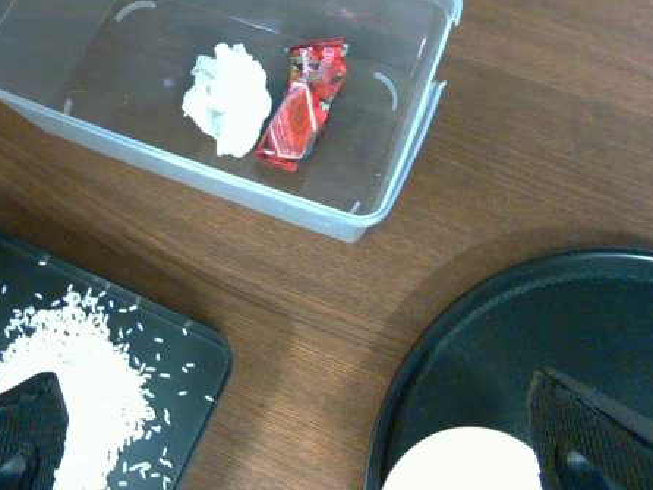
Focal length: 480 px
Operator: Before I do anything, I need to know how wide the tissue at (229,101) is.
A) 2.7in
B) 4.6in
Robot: A
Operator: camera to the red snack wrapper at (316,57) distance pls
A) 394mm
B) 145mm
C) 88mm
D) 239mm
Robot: A
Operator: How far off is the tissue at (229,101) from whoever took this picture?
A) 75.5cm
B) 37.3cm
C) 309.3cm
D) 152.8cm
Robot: B
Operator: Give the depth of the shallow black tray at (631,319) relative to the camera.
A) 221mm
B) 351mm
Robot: B
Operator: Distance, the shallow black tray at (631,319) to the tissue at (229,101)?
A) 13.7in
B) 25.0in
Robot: A
